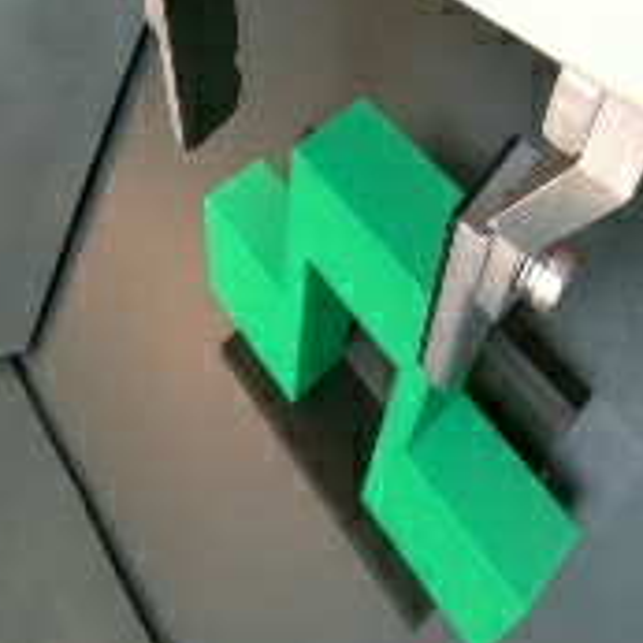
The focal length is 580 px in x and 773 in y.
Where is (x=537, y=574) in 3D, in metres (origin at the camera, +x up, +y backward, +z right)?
(-0.058, -0.178, 0.065)

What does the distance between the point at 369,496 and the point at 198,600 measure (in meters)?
0.14

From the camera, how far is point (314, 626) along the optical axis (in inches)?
10.92

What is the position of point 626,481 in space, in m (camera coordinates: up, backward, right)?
(-0.043, -0.212, 0.109)

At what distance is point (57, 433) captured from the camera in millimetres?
377

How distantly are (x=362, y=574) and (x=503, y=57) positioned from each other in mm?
175

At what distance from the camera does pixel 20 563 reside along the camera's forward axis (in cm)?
33.6

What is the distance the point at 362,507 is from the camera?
22.9 cm

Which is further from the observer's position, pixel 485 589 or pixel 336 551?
pixel 336 551

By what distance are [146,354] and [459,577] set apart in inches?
8.19

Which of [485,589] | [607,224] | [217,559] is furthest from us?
[217,559]

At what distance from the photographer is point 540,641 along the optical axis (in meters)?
0.23

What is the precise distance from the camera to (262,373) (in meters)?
0.25

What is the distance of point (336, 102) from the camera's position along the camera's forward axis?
0.884ft

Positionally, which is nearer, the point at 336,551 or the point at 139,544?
the point at 336,551

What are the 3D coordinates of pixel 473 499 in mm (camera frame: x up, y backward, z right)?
(-43, -187, 48)

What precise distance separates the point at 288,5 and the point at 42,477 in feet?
0.86

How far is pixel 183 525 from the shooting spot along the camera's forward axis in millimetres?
319

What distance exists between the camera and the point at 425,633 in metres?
0.25

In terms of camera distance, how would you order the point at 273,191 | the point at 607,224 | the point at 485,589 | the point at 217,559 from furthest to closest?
1. the point at 217,559
2. the point at 273,191
3. the point at 607,224
4. the point at 485,589

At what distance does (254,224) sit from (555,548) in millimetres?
136

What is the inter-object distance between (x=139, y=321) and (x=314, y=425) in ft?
0.47

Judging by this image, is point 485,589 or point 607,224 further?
point 607,224
